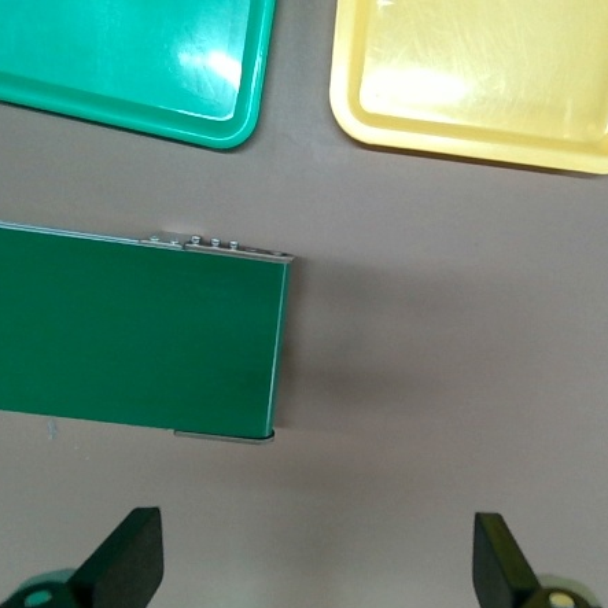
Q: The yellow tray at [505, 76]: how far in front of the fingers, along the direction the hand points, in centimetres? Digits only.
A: 29.9
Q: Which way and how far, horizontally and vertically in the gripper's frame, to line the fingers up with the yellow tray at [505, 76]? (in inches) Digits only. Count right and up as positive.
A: (5.3, 9.3)
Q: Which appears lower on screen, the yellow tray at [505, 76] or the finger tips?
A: the finger tips
